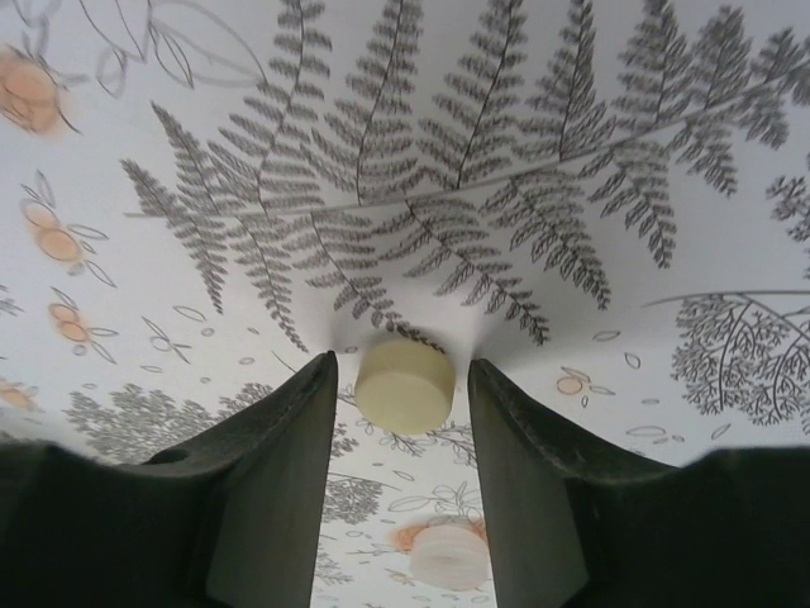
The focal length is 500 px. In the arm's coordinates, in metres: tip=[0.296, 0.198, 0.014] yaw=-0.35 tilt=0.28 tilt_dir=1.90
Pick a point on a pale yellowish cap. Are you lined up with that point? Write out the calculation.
Pale yellowish cap: at (405, 384)
Where the gripper would land: (401, 366)
Error right in the picture ≈ 0.002 m
Error up in the picture ≈ 0.003 m
Picture right, in the arm's axes = (cos(yaw), sin(yaw)) = (cos(-0.35), sin(-0.35)) = (0.939, -0.343)
Picture up, in the arm's axes = (-sin(yaw), cos(yaw)) = (0.343, 0.939)
Move = error right * picture right + error up * picture up = 0.002 * (0.939, -0.343) + 0.003 * (0.343, 0.939) = (0.003, 0.002) m
Target = tip + move = (0.296, 0.198) + (0.003, 0.002) = (0.299, 0.200) m
Distance to move = sqrt(0.003^2 + 0.002^2) = 0.004 m
Lined up (within 0.02 m)? 0.004 < 0.02, so yes
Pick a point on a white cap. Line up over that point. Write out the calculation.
White cap: at (447, 555)
Where the gripper would land: (401, 366)
Error right in the picture ≈ 0.019 m
Error up in the picture ≈ -0.120 m
Picture right, in the arm's axes = (cos(yaw), sin(yaw)) = (cos(-0.35), sin(-0.35)) = (0.939, -0.343)
Picture up, in the arm's axes = (-sin(yaw), cos(yaw)) = (0.343, 0.939)
Move = error right * picture right + error up * picture up = 0.019 * (0.939, -0.343) + (-0.120) * (0.343, 0.939) = (-0.023, -0.119) m
Target = tip + move = (0.296, 0.198) + (-0.023, -0.119) = (0.273, 0.079) m
Distance to move = sqrt((-0.023)^2 + (-0.119)^2) = 0.121 m
Lined up before the move (within 0.02 m)? 0.121 >= 0.02, so no
